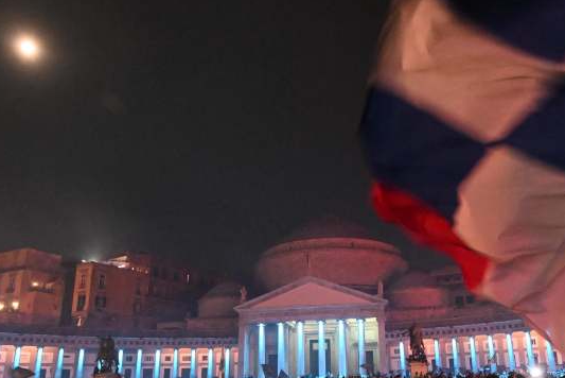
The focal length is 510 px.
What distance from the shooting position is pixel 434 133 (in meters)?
4.05

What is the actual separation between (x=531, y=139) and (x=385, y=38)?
4.48 feet

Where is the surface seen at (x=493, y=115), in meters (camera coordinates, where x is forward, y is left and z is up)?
(3.86, -1.64, 0.55)

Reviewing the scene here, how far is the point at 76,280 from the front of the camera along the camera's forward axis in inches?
3228

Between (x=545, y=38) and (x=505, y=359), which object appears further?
(x=505, y=359)

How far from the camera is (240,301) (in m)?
76.6

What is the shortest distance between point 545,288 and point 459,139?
1338mm

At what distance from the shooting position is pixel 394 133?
4.20 meters

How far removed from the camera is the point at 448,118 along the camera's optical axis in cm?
396

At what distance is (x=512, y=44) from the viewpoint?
12.1ft

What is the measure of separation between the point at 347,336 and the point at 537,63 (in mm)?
63021

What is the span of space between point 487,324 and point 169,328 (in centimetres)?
4382

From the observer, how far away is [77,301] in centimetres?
8037

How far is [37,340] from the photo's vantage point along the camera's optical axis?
66929 mm

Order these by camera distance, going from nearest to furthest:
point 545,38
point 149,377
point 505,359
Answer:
1. point 545,38
2. point 505,359
3. point 149,377

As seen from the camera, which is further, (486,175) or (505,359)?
(505,359)

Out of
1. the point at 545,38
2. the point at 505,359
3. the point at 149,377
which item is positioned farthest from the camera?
the point at 149,377

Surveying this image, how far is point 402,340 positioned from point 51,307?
176 feet

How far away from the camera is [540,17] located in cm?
359

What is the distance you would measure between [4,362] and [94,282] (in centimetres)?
1757

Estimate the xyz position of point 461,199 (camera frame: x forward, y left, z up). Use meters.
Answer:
(3.94, -1.44, -0.09)

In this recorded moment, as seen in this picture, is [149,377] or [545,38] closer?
[545,38]

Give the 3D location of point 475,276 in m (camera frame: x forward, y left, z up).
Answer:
(4.02, -1.62, -0.73)
